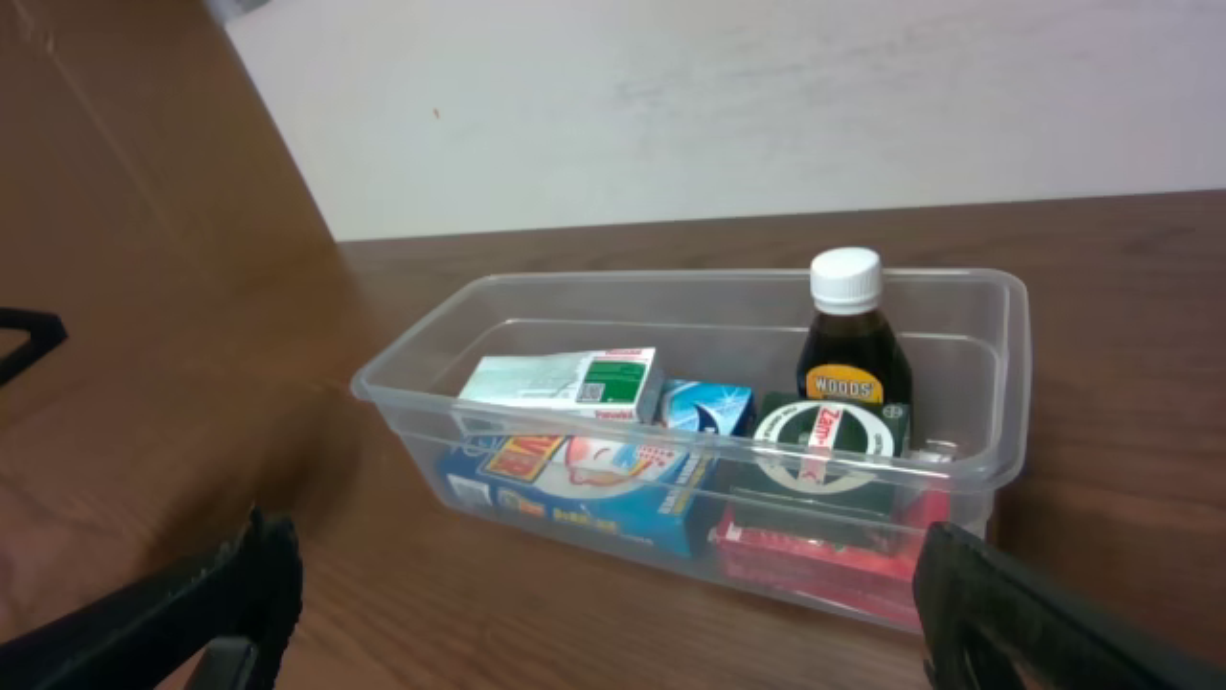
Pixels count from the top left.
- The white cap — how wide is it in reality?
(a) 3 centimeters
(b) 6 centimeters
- (a) 3 centimeters
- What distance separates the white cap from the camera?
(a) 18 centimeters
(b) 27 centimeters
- (b) 27 centimeters
